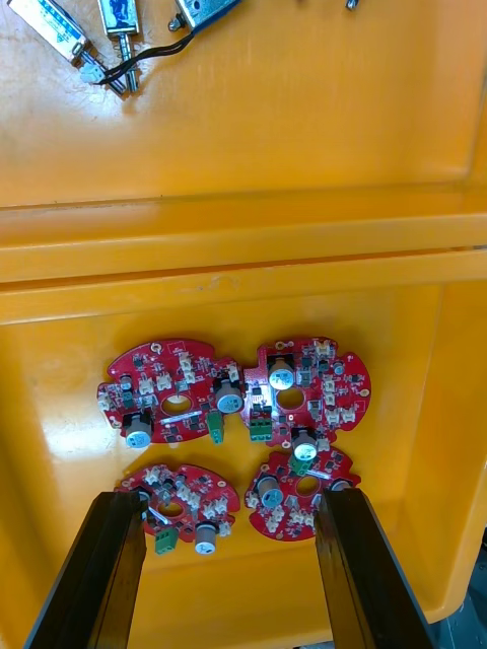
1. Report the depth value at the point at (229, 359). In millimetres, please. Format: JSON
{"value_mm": 248}
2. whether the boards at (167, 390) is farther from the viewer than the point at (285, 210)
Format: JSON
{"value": true}
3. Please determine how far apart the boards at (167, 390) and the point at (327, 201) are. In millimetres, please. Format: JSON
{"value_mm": 146}
